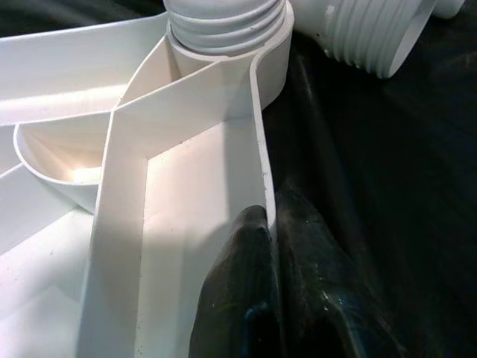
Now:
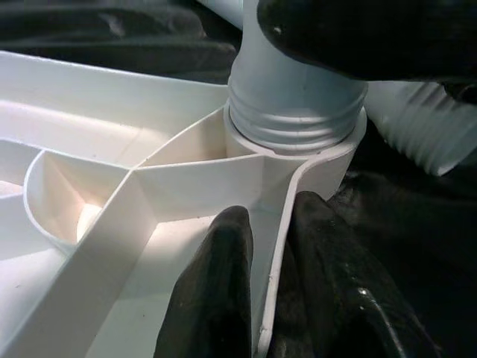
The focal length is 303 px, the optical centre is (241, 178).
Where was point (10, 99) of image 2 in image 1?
out of view
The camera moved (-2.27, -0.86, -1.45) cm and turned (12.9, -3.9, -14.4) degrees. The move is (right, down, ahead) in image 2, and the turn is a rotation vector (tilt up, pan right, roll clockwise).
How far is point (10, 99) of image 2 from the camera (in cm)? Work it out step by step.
Match in image 1: out of view, so can't triangulate
Depth ≈ 20.1 cm
